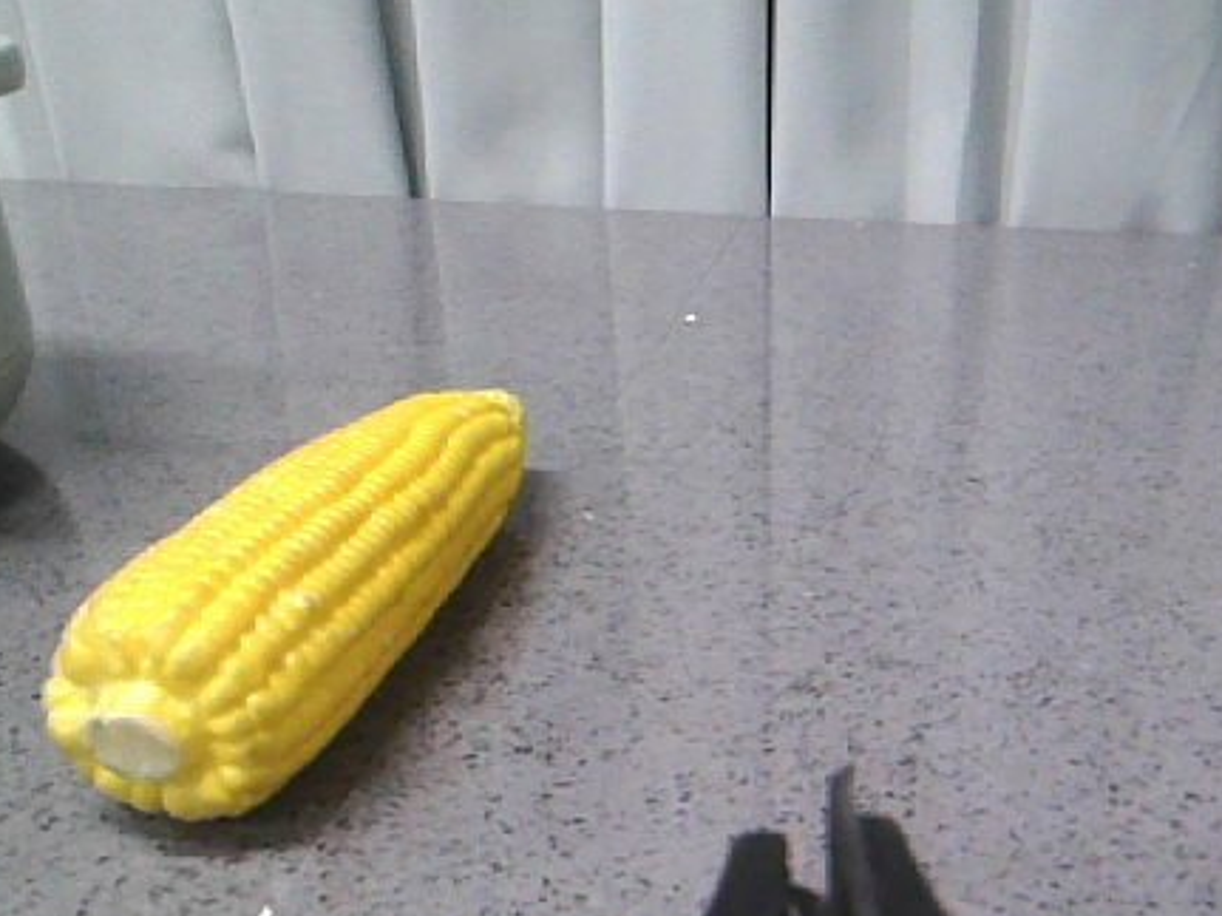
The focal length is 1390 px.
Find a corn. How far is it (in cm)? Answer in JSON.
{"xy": [225, 653], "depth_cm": 24.7}
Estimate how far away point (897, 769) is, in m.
0.286
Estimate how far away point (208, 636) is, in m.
0.246
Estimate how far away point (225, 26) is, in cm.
74.9
